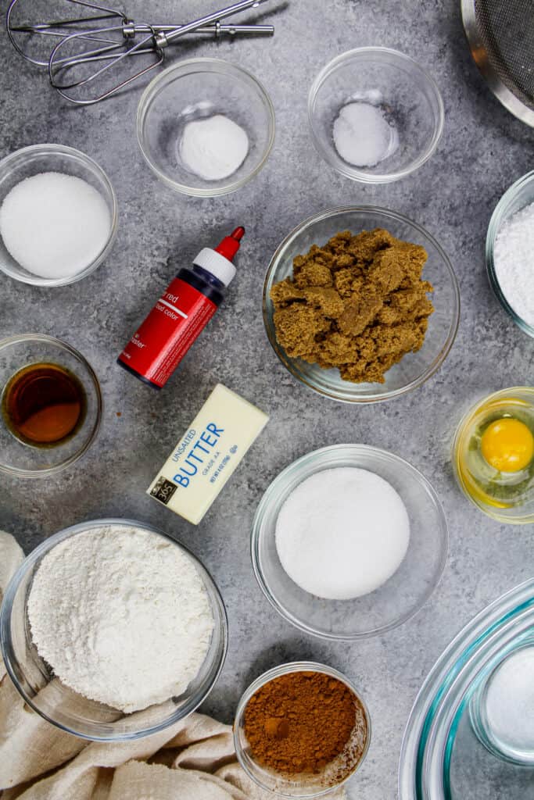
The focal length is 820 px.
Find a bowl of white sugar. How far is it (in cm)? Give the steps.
Position in the image: (349, 541)
Edges: (267, 599), (429, 484)
Apparent span = sqrt((429 - 267)**2 + (599 - 484)**2) = 199 px
True span ~ 12.7 cm
Distance from the camera = focal length * true span / apparent span = 820 * 12.7 / 199 = 52.3 cm
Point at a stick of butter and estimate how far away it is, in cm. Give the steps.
Position in the image: (208, 454)
Edges: (171, 509), (243, 401)
Apparent span = sqrt((243 - 171)**2 + (509 - 401)**2) = 130 px
True span ~ 8.1 cm
Distance from the camera = focal length * true span / apparent span = 820 * 8.1 / 130 = 51.1 cm
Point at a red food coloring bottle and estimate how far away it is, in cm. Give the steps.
Position in the image: (180, 314)
Edges: (136, 376), (243, 228)
Apparent span = sqrt((243 - 136)**2 + (376 - 228)**2) = 183 px
True span ~ 11.3 cm
Distance from the camera = focal length * true span / apparent span = 820 * 11.3 / 183 = 50.6 cm
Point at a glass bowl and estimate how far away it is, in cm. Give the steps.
Position in the image: (431, 273)
Edges: (320, 213), (415, 387)
Apparent span = sqrt((415 - 320)**2 + (387 - 213)**2) = 198 px
True span ~ 12.6 cm
Distance from the camera = focal length * true span / apparent span = 820 * 12.6 / 198 = 52.2 cm
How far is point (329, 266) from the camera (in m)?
0.493
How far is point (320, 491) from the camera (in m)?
0.520
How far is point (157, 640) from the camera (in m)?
0.494
